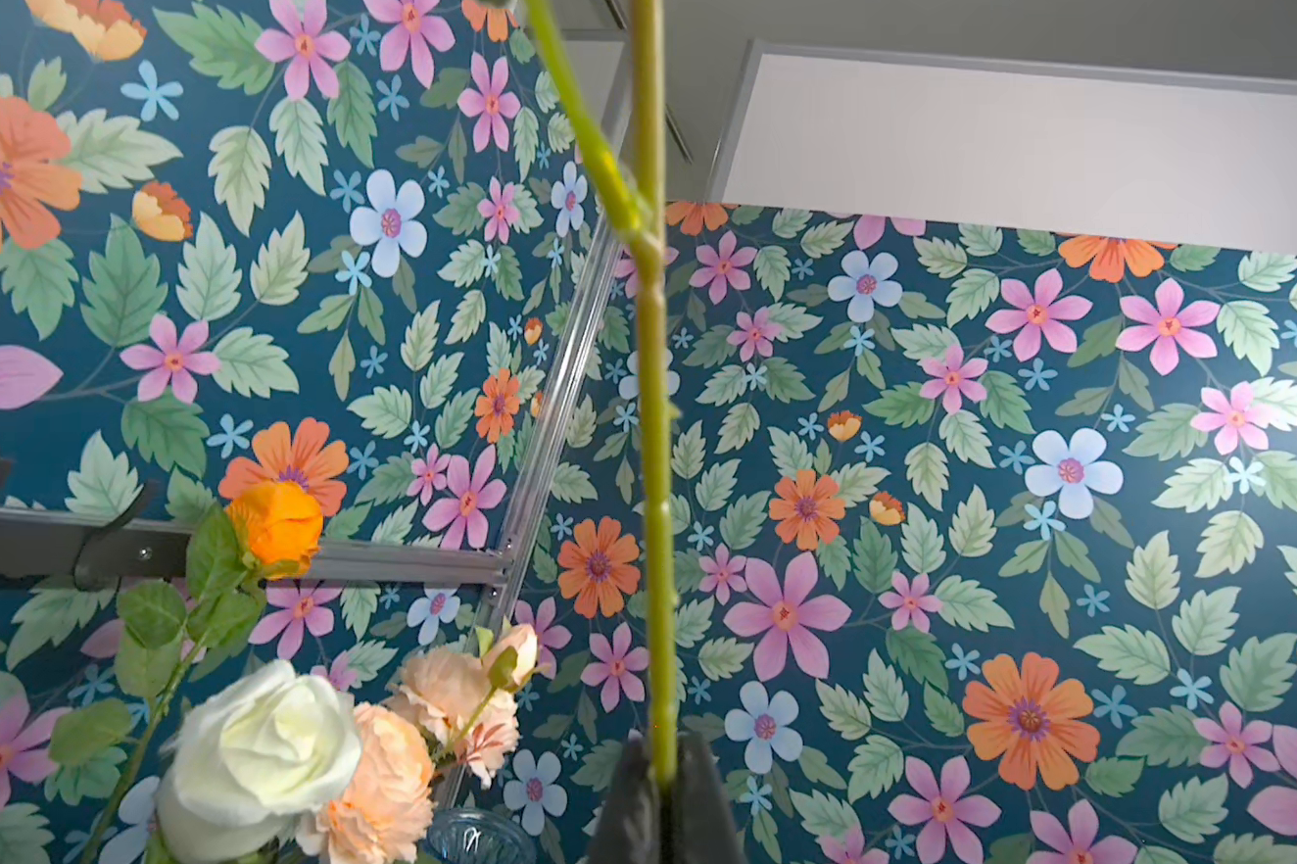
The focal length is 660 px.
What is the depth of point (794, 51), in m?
1.010
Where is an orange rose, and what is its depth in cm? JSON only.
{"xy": [273, 512], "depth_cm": 47.3}
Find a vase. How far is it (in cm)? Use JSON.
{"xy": [483, 847], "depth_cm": 56.8}
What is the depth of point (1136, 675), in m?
0.640
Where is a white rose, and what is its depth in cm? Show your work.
Position in the image: (267, 753)
Edge pixels: (209, 699), (292, 824)
Size in pixels = sqrt((292 - 209)^2 + (824 - 699)^2) = 150 px
Actual size: about 4.4 cm
Depth = focal length * actual size / size in pixels = 660 * 4.4 / 150 = 19.4 cm
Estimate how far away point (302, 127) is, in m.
0.520
